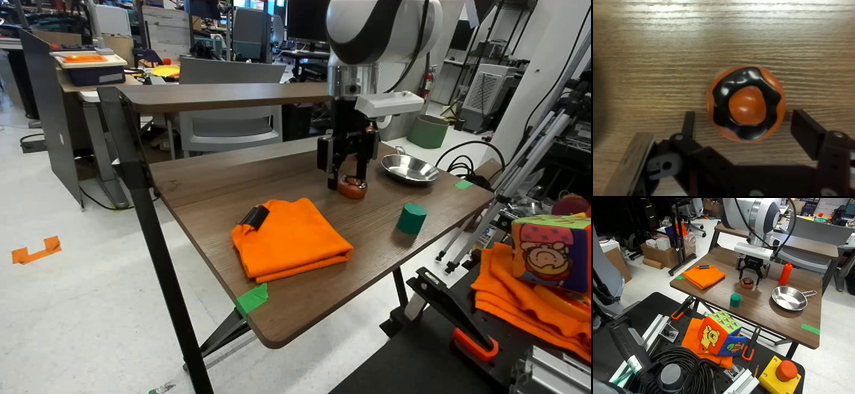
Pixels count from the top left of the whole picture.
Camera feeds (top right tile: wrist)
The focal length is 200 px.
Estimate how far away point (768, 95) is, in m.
0.148
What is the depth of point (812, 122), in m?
0.138
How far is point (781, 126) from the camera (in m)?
0.182
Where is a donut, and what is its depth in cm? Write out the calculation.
Location: (746, 104)
Opposite edges: (707, 104), (785, 104)
Apparent size = 785 - 707 = 78 px
True size: about 6.0 cm
Depth = focal length * true size / apparent size = 200 * 6.0 / 78 = 15.4 cm
